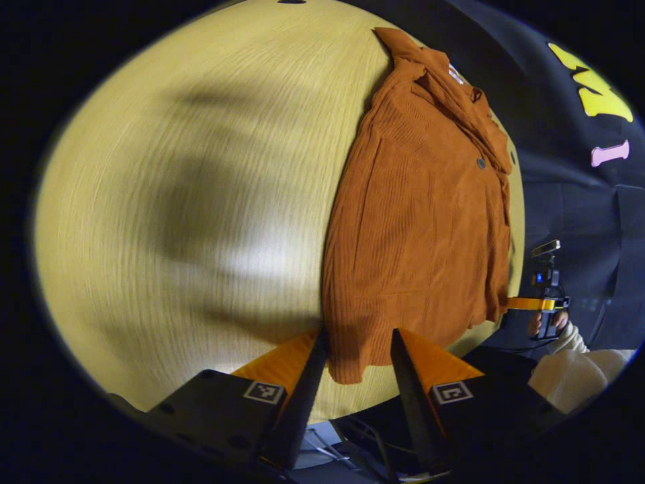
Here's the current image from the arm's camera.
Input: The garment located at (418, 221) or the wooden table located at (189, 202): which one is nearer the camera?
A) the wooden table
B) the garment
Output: A)
